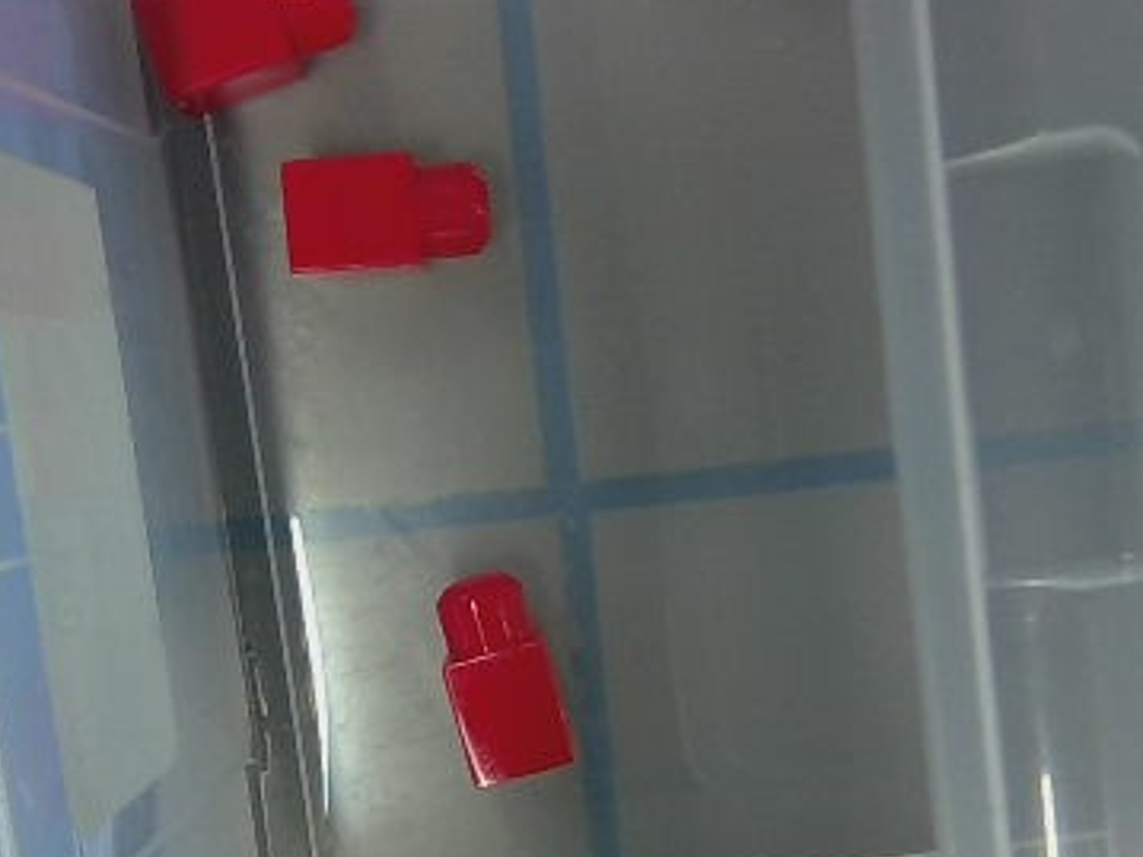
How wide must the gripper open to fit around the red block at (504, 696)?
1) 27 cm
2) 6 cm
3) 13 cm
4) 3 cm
4)
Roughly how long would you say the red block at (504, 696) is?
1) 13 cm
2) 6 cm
2)
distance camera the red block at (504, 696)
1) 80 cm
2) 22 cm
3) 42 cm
3)
